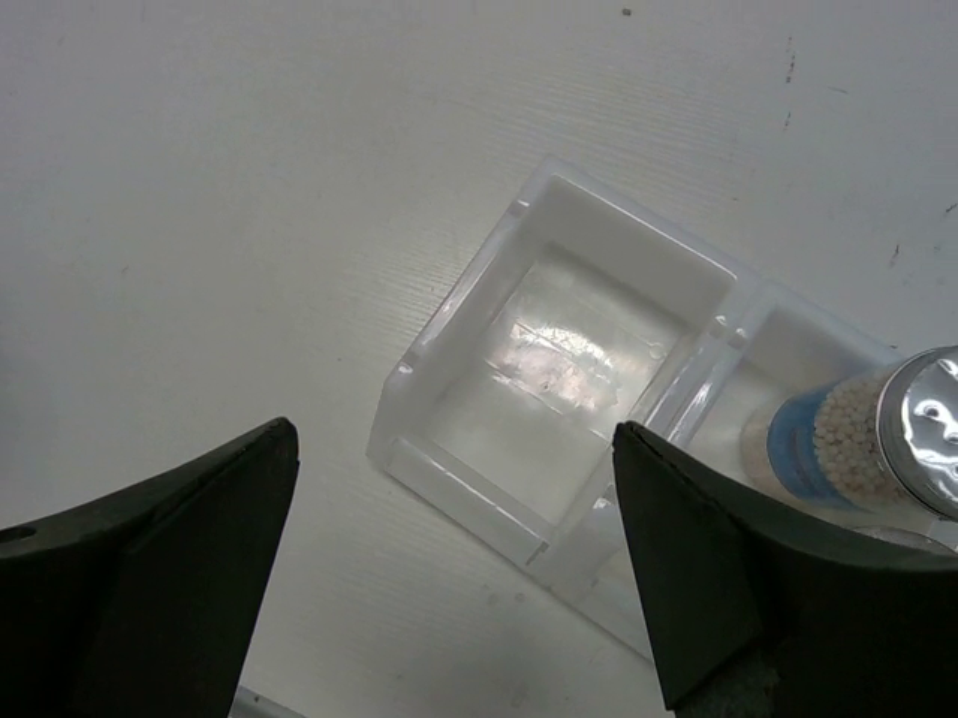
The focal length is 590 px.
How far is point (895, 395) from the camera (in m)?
0.19
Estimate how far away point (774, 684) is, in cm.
7.1
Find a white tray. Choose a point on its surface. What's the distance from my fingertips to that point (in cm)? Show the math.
Where the fingertips would meet: pixel (454, 433), depth ≈ 14.9 cm
White tray: pixel (593, 317), depth ≈ 35.0 cm
Ahead = object depth − fingertip depth = 35.0 − 14.9 = 20.1 cm
Right of the fingertips ≈ 7.4 cm
Down from the fingertips ≈ -4.7 cm
Straight-line distance = √(ahead² + right² + down²) = √(20.1² + 7.4² + (-4.7)²) = 21.9 cm
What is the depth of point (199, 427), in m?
0.36
